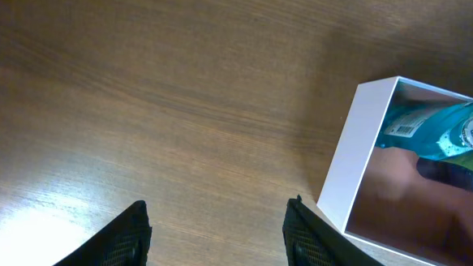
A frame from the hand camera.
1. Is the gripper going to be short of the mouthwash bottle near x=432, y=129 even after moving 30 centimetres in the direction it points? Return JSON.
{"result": false}
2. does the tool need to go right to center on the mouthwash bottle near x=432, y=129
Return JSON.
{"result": true}
